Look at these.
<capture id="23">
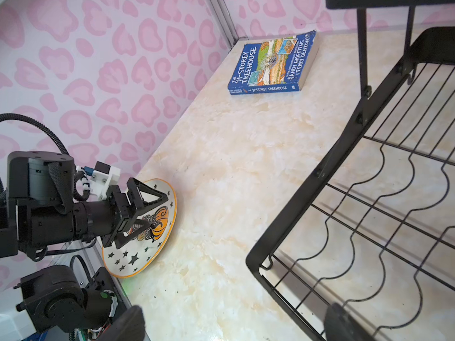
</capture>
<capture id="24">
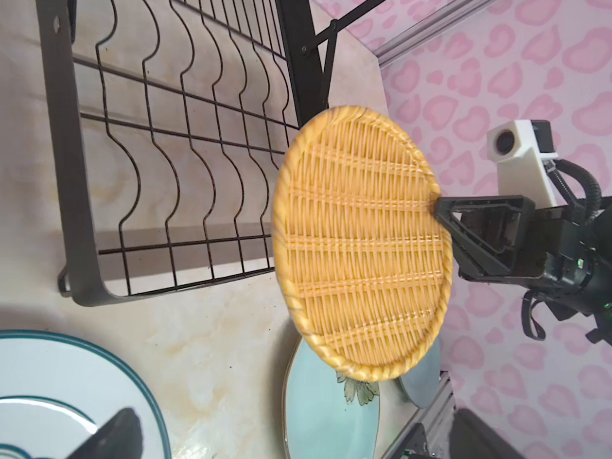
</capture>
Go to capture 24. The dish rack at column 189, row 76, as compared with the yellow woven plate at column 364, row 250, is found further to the left in the image.
